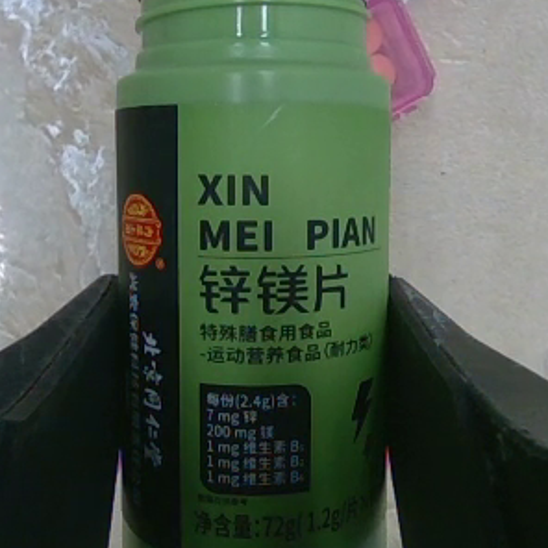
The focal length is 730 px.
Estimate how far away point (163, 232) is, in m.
0.113
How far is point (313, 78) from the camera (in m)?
0.111
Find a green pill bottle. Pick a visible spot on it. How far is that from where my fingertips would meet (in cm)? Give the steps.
Where the fingertips would meet: at (255, 293), depth ~ 14.9 cm
Green pill bottle: at (254, 121), depth ~ 10.9 cm
Forward = object depth - fingertip depth = 10.9 - 14.9 = -4.0 cm
Right of the fingertips ~ 0.0 cm
Down from the fingertips ~ -3.0 cm
Straight-line distance = sqrt(forward**2 + right**2 + down**2) = sqrt((-4.0)**2 + 0.0**2 + (-3.0)**2) = 5.0 cm
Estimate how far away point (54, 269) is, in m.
0.196
